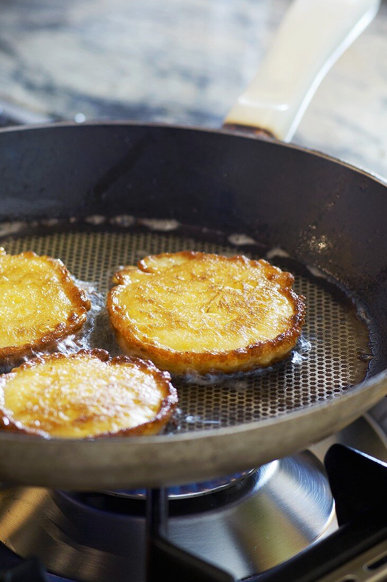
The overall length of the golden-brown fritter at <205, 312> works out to 10 cm.
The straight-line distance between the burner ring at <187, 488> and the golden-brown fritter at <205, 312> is 9 cm.
